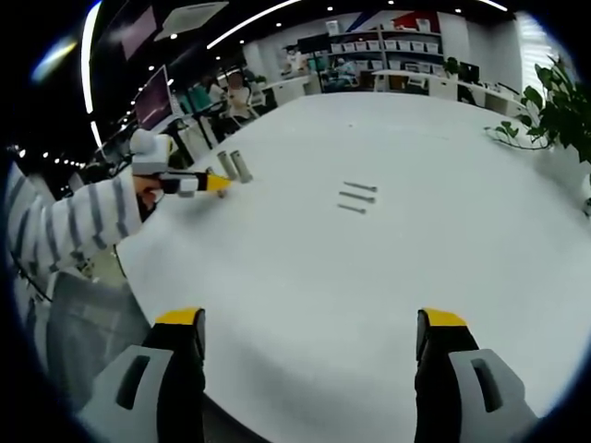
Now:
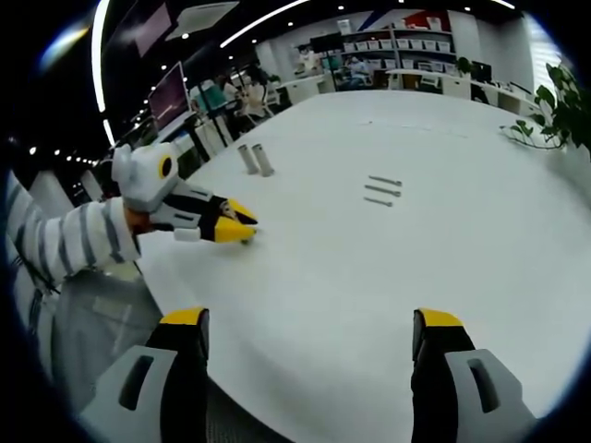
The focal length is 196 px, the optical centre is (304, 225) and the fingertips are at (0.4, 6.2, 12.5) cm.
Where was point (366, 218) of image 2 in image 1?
[341, 225]
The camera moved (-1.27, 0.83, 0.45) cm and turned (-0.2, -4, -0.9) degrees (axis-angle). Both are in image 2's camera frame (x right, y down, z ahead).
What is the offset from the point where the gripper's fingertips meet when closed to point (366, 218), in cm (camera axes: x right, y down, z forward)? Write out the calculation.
Same point in image 1: (341, 225)
Lens distortion: too large to triangulate
Depth by eye ≈ 22.5 cm
Right of the camera ≈ 7.3 cm
Down from the camera ≈ -0.8 cm
Offset = (right, down, depth) - fingertips = (7.3, -0.8, 22.5) - (0.4, 6.2, 12.5) = (6.9, -7.0, 10.0) cm
Would closing now pinch that exact spot? no
